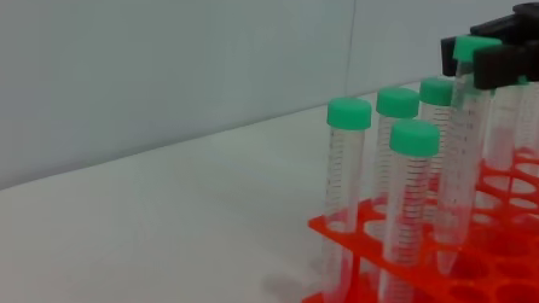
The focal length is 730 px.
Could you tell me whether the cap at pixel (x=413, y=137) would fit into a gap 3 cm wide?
yep
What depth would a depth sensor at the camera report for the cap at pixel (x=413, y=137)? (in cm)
32.2
